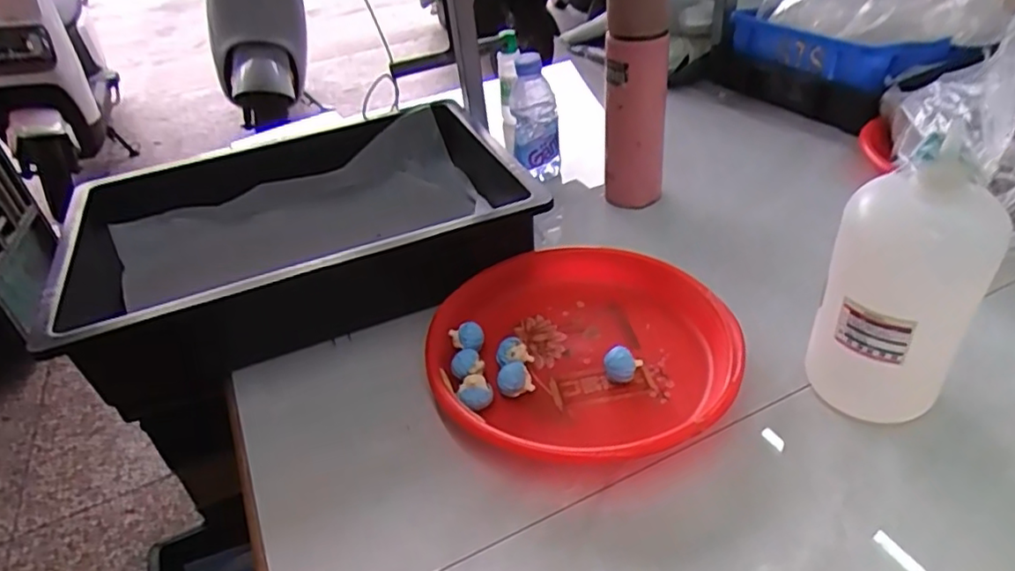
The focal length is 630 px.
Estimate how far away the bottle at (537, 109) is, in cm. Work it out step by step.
Opposite edges: (528, 52), (539, 180)
True size ≈ 15.8 cm
Apparent size = sqrt((539 - 528)^2 + (180 - 52)^2) = 128 px
Distance = focal length * true size / apparent size = 630 * 15.8 / 128 = 77.8 cm
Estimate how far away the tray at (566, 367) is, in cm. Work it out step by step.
Opposite edges: (425, 353), (746, 353)
True size ≈ 27.6 cm
Apparent size = 746 - 425 = 321 px
Distance = focal length * true size / apparent size = 630 * 27.6 / 321 = 54.2 cm
